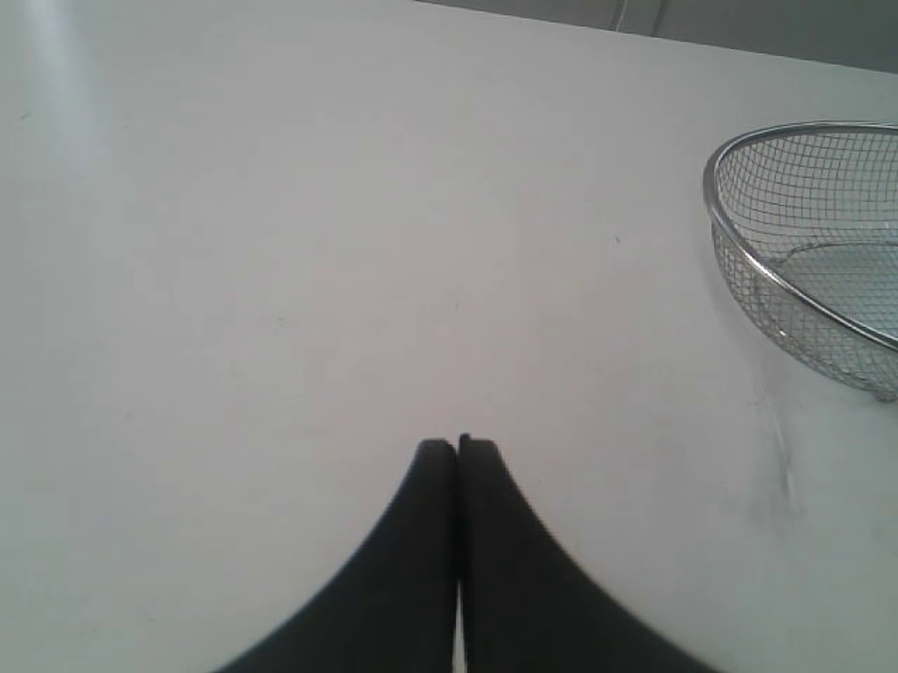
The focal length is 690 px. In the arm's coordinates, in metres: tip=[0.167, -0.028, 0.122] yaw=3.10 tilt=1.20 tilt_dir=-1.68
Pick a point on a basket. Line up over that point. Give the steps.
Basket: at (800, 195)
Where the gripper would land: below the image
Offset right in the image ≈ 0.253 m
Offset up in the image ≈ 0.320 m
Image right, in the arm's axes = (cos(yaw), sin(yaw)) = (cos(3.10), sin(3.10)) = (-0.999, 0.042)
Image up, in the arm's axes = (-sin(yaw), cos(yaw)) = (-0.042, -0.999)
Move = offset right × image right + offset up × image up = 0.253 × (-0.999, 0.042) + 0.320 × (-0.042, -0.999) = (-0.266, -0.309) m
New position = tip + move = (0.167, -0.028) + (-0.266, -0.309) = (-0.099, -0.337) m
Distance to move = √((-0.266)² + (-0.309)²) = 0.408 m
Lined up before the move (within 0.02 m)? 0.408 ≥ 0.02, so no
